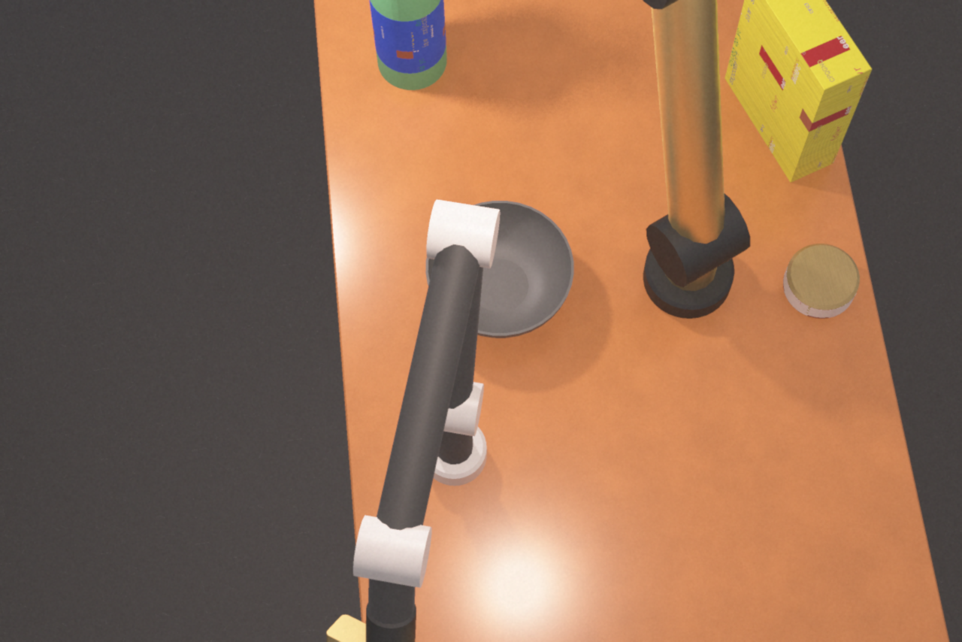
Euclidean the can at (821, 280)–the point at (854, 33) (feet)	4.6
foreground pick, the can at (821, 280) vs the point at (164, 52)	can at (821, 280)
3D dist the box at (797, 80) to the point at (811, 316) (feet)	0.9
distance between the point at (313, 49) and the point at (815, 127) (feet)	5.0
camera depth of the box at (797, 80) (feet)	5.9
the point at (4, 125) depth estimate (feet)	10.1
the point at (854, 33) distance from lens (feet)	10.3
